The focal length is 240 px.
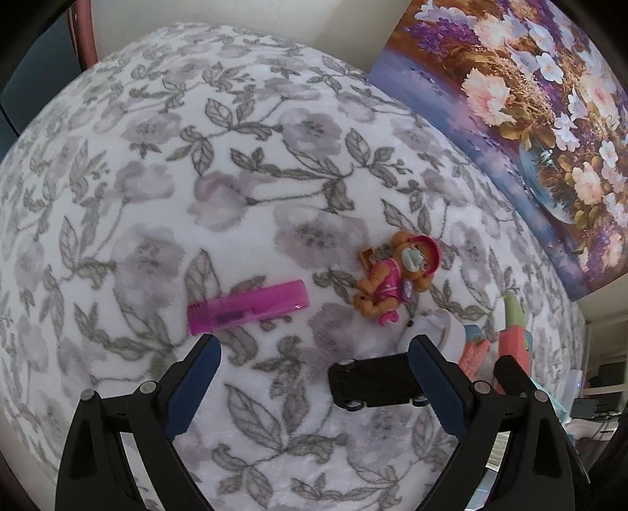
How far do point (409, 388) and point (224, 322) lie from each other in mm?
121

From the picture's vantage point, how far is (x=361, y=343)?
168 millimetres

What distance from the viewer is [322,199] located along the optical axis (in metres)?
0.191

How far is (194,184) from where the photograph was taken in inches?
6.64

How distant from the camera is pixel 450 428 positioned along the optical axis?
61mm

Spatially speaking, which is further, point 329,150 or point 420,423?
point 329,150

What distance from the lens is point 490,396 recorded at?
0.192ft

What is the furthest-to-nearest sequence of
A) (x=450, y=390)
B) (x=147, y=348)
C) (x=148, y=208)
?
(x=148, y=208), (x=147, y=348), (x=450, y=390)

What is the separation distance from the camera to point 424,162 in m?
0.237

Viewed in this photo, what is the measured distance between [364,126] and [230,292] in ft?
0.721

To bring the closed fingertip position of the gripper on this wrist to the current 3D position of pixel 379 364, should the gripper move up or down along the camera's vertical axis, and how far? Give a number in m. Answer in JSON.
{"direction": "down", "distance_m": 0.023}

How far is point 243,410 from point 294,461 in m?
0.055

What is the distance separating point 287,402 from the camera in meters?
0.146

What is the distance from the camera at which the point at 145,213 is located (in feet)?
0.502

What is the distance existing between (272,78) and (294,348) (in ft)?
0.976

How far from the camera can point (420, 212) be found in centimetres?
21.3

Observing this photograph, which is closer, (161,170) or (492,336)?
(161,170)

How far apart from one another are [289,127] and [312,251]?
13.1 centimetres

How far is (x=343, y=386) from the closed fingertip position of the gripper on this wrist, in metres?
0.046

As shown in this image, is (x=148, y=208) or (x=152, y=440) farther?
(x=148, y=208)

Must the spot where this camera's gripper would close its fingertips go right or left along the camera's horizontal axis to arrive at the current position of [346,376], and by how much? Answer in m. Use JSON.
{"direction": "right", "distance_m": 0.021}

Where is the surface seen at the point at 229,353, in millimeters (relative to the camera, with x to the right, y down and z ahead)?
(-55, 55, 146)

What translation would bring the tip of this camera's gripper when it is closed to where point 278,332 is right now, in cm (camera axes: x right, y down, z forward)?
(-2.3, 0.7, 2.6)

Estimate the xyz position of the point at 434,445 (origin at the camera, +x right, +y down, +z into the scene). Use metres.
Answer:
(0.112, 0.161, 0.157)

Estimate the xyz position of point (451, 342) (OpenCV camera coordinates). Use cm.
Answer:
(9.2, 4.8, 13.6)

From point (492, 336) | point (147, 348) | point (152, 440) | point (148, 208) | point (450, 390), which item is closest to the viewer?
point (152, 440)

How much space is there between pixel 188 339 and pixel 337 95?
0.982 ft
